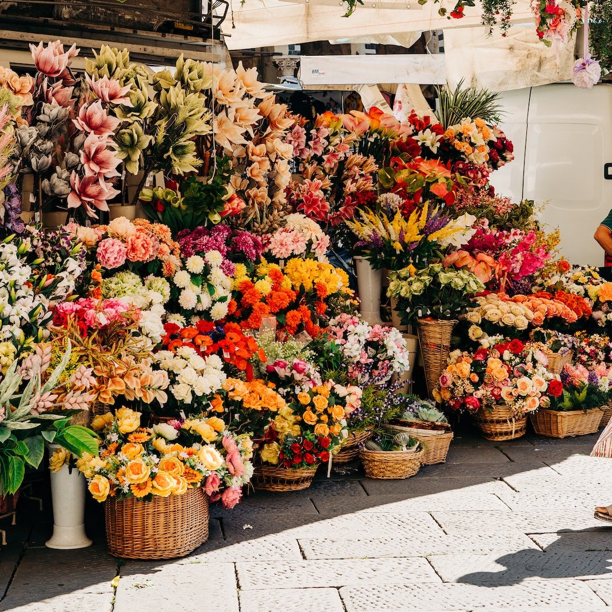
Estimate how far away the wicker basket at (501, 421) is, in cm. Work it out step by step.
Endpoints: (474, 417), (527, 417)
True size ≈ 33.1 cm
Apparent size = 527 − 474 = 53 px
Focal length ≈ 1070 px
Depth = focal length × true size / apparent size = 1070 × 33.1 / 53 = 668.2 cm
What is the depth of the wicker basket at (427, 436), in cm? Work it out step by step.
Endpoints: (389, 425), (453, 432)
True size ≈ 37.5 cm
Apparent size = √((453 − 389)² + (432 − 425)²) = 64 px
Depth = focal length × true size / apparent size = 1070 × 37.5 / 64 = 627.0 cm
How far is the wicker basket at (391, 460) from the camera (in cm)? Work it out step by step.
Endpoints: (359, 456), (424, 455)
True size ≈ 35.5 cm
Apparent size = √((424 − 359)² + (456 − 455)²) = 65 px
Depth = focal length × true size / apparent size = 1070 × 35.5 / 65 = 584.4 cm
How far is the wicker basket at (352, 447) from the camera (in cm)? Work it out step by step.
Endpoints: (371, 426), (343, 463)
True size ≈ 26.2 cm
Apparent size = √((371 − 343)² + (463 − 426)²) = 46 px
Depth = focal length × true size / apparent size = 1070 × 26.2 / 46 = 609.4 cm
